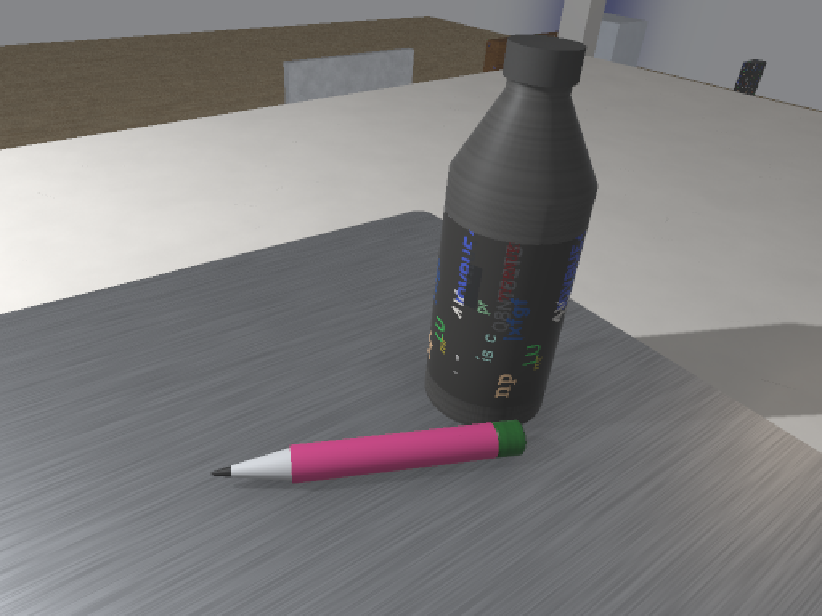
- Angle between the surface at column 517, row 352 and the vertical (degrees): 0
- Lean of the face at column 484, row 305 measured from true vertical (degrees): 0
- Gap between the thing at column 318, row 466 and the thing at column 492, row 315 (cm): 0.5
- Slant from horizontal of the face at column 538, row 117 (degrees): 61
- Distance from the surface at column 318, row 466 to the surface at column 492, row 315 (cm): 9.8
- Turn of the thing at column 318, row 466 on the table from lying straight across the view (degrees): 13
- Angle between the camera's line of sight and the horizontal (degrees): 34
